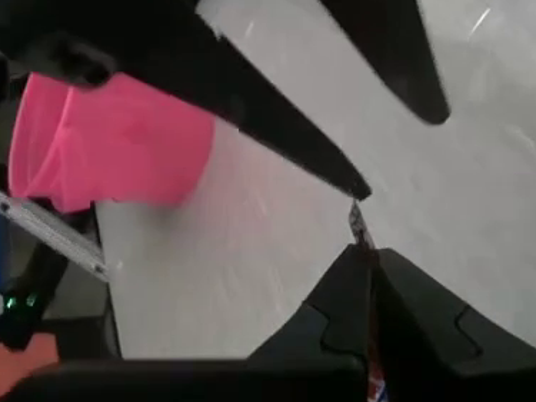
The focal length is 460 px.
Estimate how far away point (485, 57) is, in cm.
22.3
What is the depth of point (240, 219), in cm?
33.9
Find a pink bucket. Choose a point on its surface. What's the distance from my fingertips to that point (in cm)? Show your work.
Where the fingertips would meet: at (376, 261), depth ≈ 10.9 cm
Pink bucket: at (112, 142), depth ≈ 32.1 cm
Ahead = object depth − fingertip depth = 32.1 − 10.9 = 21.2 cm
Right of the fingertips ≈ -16.3 cm
Down from the fingertips ≈ -4.6 cm
Straight-line distance = √(ahead² + right² + down²) = √(21.2² + (-16.3)² + (-4.6)²) = 27.1 cm
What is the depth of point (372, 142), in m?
0.265
